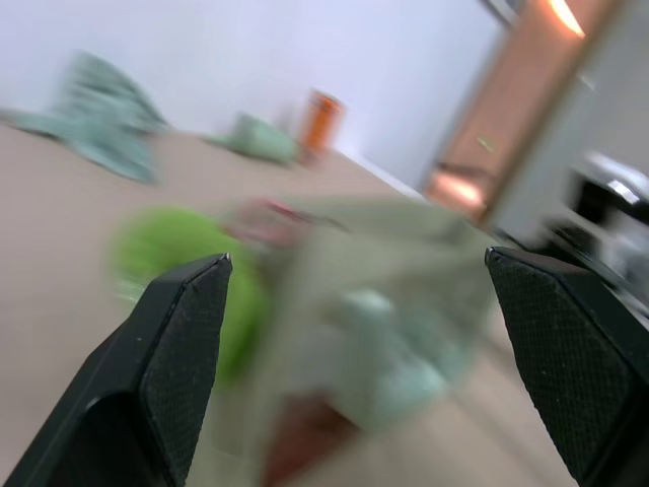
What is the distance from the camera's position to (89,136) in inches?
20.04

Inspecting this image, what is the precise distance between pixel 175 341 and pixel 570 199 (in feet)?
1.211

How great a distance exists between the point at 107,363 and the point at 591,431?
0.077 m

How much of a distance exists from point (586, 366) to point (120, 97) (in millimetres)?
677

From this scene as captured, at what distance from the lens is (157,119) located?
0.663m

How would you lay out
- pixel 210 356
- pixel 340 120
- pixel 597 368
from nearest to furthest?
pixel 597 368 < pixel 210 356 < pixel 340 120

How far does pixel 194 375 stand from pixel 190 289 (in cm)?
1.6

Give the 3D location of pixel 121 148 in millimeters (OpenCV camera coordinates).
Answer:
(-258, -122, 501)

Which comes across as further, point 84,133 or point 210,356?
point 84,133

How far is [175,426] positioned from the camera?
0.213ft

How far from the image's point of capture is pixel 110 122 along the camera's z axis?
20.95 inches

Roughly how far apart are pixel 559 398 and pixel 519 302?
21mm

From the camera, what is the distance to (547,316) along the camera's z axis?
0.076 m

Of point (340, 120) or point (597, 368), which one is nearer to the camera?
point (597, 368)

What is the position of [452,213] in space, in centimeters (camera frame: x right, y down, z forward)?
(8.1, -2.0, 25.1)

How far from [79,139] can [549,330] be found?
580 millimetres

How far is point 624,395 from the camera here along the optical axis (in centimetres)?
5.8

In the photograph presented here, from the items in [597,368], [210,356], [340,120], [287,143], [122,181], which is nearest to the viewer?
[597,368]

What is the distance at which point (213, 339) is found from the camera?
0.085 m

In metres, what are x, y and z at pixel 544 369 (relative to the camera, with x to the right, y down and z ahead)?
(0.043, 0.024, 0.077)

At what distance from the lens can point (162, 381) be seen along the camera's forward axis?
2.43 inches

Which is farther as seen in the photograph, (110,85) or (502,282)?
(110,85)

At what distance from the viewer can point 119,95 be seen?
0.591 m
